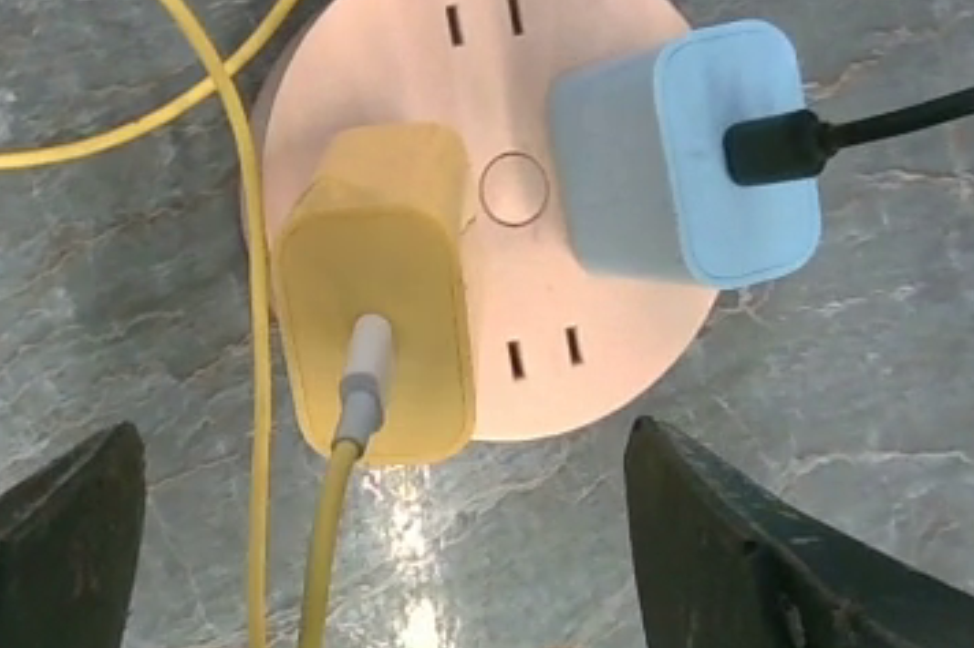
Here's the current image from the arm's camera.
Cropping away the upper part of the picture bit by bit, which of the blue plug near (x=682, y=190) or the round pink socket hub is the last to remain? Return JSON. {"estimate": "the blue plug"}
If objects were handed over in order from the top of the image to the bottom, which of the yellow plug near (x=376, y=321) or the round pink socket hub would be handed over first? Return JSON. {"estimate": "the round pink socket hub"}
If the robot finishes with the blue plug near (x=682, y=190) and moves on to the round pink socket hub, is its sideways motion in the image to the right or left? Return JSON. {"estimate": "left"}
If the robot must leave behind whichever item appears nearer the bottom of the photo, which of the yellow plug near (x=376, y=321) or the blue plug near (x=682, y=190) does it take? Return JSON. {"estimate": "the blue plug"}
